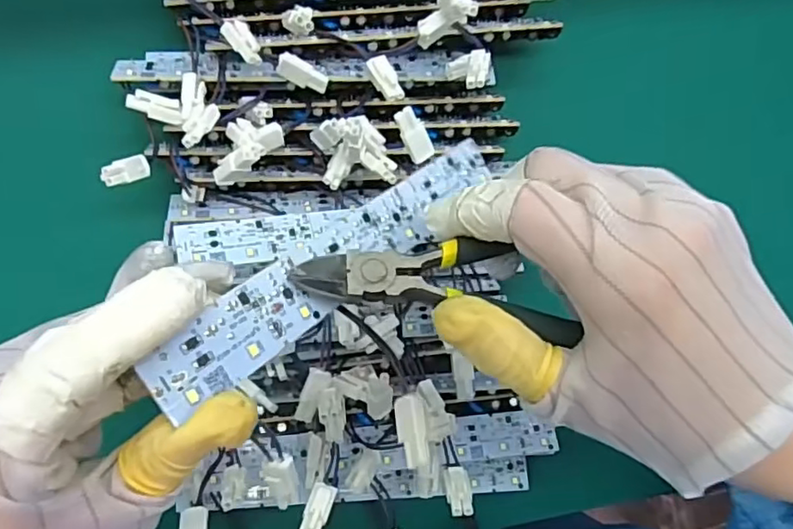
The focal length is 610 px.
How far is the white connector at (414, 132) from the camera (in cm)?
27.5
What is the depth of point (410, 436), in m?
0.217
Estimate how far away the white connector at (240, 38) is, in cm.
29.0
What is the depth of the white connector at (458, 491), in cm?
25.2
